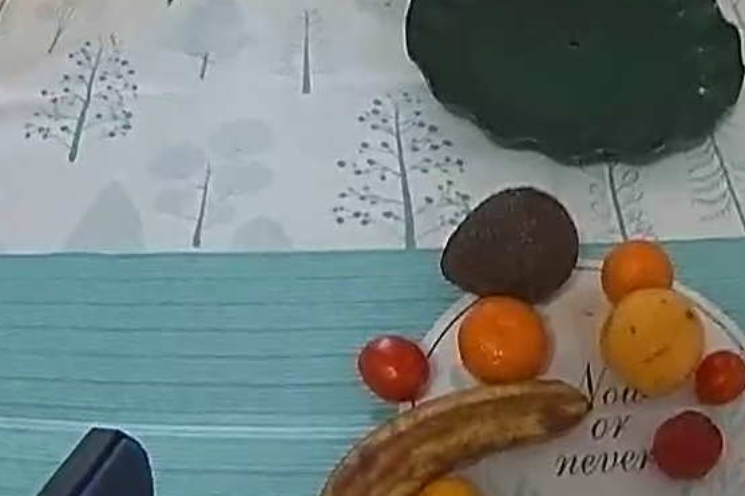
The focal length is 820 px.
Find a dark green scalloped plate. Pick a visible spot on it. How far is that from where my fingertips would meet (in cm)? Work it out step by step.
Where the fingertips would meet: pixel (476, 422), depth ≈ 13.1 cm
Dark green scalloped plate: pixel (575, 47), depth ≈ 58.5 cm
Forward = object depth - fingertip depth = 58.5 - 13.1 = 45.4 cm
Right of the fingertips ≈ 7.1 cm
Down from the fingertips ≈ -15.1 cm
Distance = √(forward² + right² + down²) = √(45.4² + 7.1² + (-15.1)²) = 48.4 cm
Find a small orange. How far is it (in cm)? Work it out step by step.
Pixel: (500, 337)
Edges: (458, 339), (550, 339)
Size in the image = 550 - 458 = 92 px
Real size ≈ 4.6 cm
Depth = focal length · real size / size in the image = 820 · 4.6 / 92 = 41.0 cm
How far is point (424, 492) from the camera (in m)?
0.362
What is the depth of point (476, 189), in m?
0.506
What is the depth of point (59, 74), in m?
0.555
